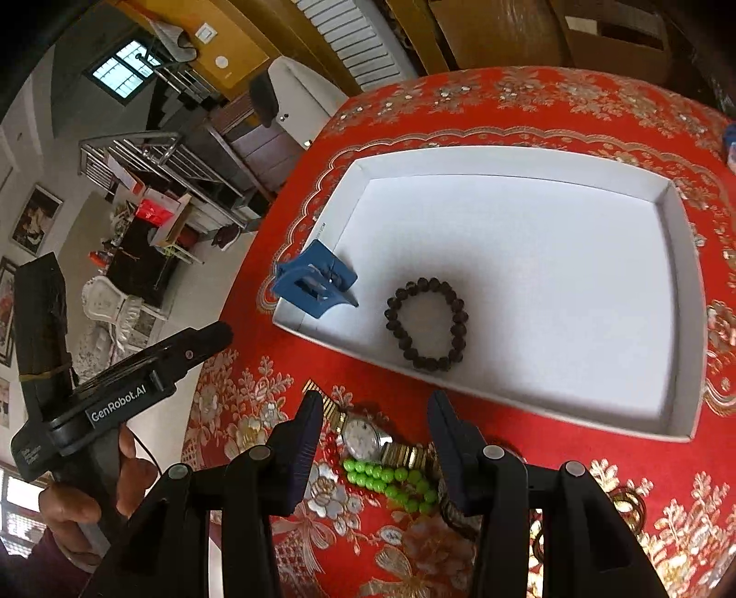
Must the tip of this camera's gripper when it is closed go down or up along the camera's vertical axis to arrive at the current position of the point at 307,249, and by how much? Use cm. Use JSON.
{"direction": "up", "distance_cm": 9.6}

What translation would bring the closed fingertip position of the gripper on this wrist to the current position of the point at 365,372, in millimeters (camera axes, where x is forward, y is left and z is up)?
(95, 6, -1)

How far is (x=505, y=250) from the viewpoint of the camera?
199 millimetres

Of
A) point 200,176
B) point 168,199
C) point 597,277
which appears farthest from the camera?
point 168,199

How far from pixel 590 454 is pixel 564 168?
0.230 meters

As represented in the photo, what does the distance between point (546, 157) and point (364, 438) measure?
276 millimetres

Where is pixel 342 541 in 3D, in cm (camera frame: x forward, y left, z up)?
(17.8, 2.3, -17.2)

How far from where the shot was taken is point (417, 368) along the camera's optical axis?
19.8 centimetres

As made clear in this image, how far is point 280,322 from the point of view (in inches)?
9.90

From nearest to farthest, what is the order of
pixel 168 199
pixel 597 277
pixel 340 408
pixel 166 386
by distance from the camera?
pixel 166 386, pixel 597 277, pixel 340 408, pixel 168 199

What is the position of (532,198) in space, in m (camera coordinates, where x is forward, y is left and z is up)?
(0.201, -0.142, 0.112)

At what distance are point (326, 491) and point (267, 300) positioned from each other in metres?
0.220

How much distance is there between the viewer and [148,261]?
2387 millimetres

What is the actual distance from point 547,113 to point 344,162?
29.1 centimetres

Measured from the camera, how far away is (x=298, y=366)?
260mm

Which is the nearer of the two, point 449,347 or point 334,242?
point 449,347

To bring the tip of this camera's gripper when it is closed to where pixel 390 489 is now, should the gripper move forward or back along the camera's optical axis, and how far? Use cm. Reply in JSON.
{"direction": "forward", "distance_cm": 3.9}

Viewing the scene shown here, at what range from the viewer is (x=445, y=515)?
0.148 m

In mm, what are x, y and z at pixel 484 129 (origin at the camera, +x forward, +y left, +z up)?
(260, -135, 235)

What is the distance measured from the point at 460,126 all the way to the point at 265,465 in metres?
0.389

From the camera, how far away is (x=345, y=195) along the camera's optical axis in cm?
28.7

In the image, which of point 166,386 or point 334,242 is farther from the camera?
point 334,242

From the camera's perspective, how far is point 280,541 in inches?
7.87

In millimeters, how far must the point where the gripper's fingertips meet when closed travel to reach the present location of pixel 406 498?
90

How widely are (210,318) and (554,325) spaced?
7.132ft

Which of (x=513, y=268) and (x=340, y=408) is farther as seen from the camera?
(x=340, y=408)

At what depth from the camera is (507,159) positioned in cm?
20.6
